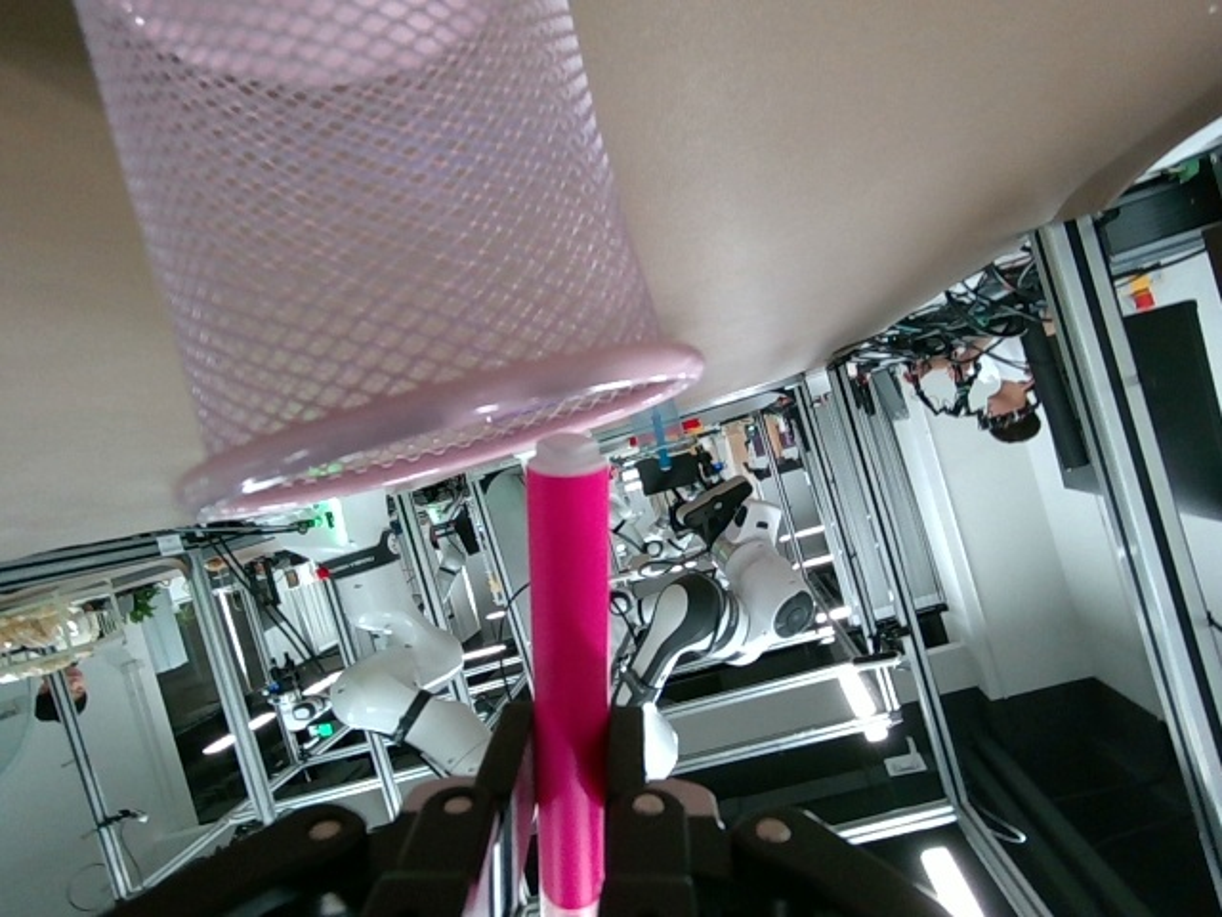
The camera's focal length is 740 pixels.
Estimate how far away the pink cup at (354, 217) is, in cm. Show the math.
Actual size ≈ 8.0 cm
Opposite edges: (152, 261), (607, 163)
Apparent size = √((607 − 152)² + (261 − 163)²) = 465 px
Depth = focal length × actual size / apparent size = 740 × 8.0 / 465 = 12.7 cm
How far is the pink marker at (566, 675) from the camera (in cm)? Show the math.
Actual size ≈ 1.4 cm
Opposite edges: (533, 675), (608, 675)
Apparent size = 608 − 533 = 75 px
Depth = focal length × actual size / apparent size = 740 × 1.4 / 75 = 13.8 cm
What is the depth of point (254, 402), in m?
0.122
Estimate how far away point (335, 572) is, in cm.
119.8
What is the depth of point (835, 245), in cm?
51.8
